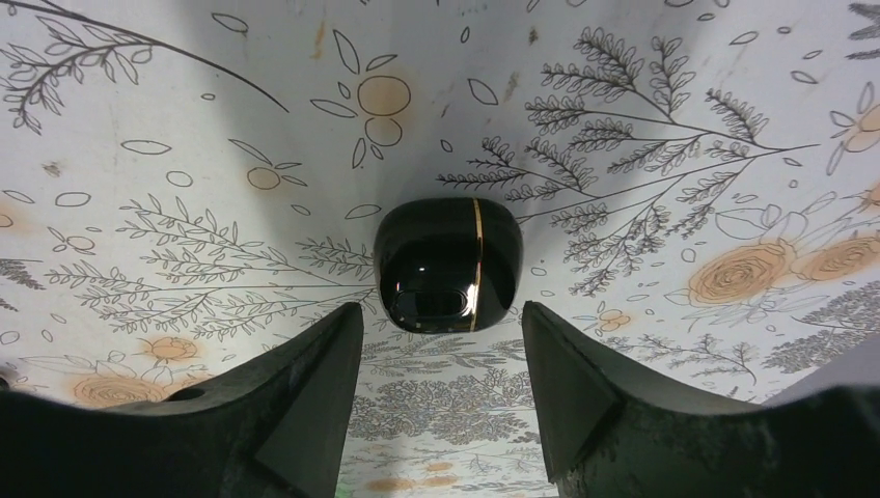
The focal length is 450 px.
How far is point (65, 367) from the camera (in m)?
0.189
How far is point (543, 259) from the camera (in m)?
0.161
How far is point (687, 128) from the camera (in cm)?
12.3
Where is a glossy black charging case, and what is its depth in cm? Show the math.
Position in the image: (447, 249)
Endpoints: (375, 268), (521, 261)
Size in pixels = sqrt((521 - 375)^2 + (268 - 261)^2) = 146 px
Actual size: about 4.3 cm
Distance = focal length * actual size / size in pixels = 450 * 4.3 / 146 = 13.3 cm
